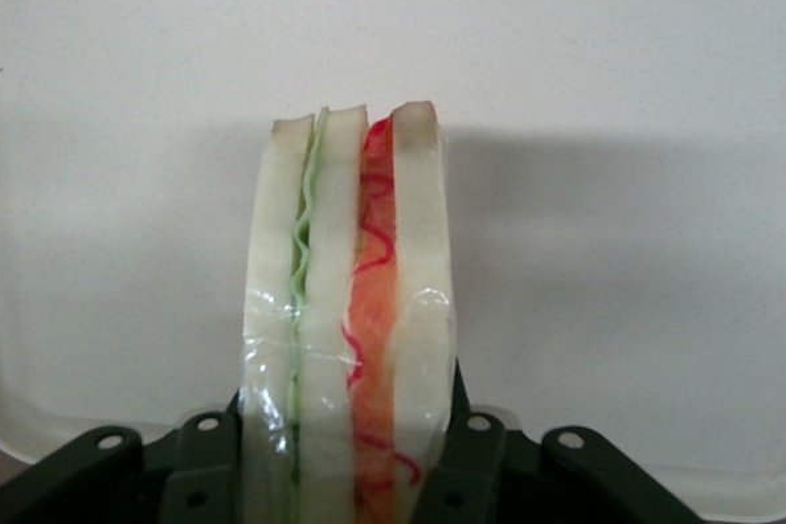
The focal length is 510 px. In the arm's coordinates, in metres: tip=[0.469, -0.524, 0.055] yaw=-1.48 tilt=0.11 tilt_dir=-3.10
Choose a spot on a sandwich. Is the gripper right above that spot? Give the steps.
Sandwich: pixel (349, 312)
Spot straight below the gripper: (369, 308)
Gap right in the image ≈ 0.002 m
Gap up in the image ≈ 0.044 m
Image right, in the arm's axes = (cos(yaw), sin(yaw)) = (cos(-1.48), sin(-1.48)) = (0.091, -0.996)
Image up, in the arm's axes = (-sin(yaw), cos(yaw)) = (0.996, 0.091)
Move = gap right × image right + gap up × image up = 0.002 × (0.091, -0.996) + 0.044 × (0.996, 0.091) = (0.044, 0.002) m
Target = tip + move = (0.469, -0.524) + (0.044, 0.002) = (0.513, -0.522) m
Distance to move = √(0.044² + 0.002²) = 0.044 m
Lined up (within 0.02 m)? 0.044 ≥ 0.02, so no
